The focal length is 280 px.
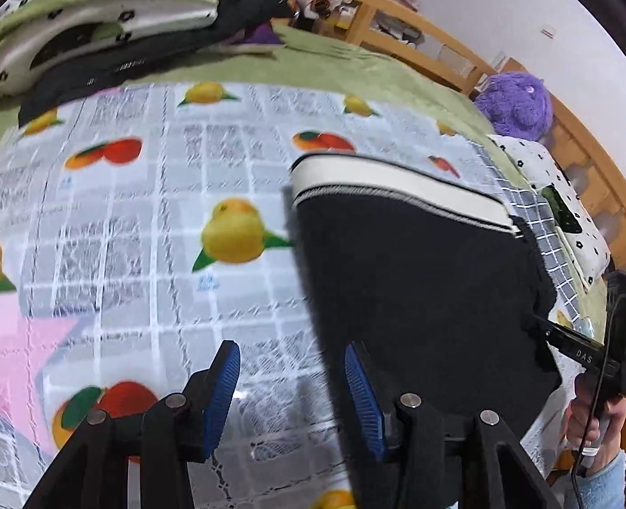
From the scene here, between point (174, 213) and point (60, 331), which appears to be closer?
point (60, 331)

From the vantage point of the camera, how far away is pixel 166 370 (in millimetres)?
139

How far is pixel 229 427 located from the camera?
13.5cm

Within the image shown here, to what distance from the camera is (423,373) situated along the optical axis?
0.552ft

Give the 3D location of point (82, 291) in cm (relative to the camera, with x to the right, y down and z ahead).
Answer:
(-15.9, 2.2, 14.2)

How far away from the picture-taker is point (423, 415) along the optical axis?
0.07 m

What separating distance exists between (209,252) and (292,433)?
139 millimetres

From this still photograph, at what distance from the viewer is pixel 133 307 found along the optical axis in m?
0.15

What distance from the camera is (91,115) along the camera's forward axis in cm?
23.4

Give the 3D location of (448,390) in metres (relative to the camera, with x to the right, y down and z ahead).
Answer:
(0.101, 0.096, 0.167)

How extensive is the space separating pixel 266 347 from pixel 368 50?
1.08 m

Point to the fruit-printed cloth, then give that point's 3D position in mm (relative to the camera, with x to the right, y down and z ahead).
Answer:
(117, 215), at (-156, -34, 181)

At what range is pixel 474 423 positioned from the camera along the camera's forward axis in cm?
6.3

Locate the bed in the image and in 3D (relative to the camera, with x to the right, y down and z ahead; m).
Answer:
[341, 68], at (0.079, -0.463, 0.572)

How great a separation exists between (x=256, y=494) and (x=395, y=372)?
118 mm

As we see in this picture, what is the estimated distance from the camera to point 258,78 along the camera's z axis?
399 mm

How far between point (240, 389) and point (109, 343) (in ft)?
0.30

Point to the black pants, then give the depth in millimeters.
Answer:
[422,288], 198 millimeters

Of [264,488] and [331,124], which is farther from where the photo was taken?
[331,124]

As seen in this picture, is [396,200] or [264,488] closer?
[264,488]
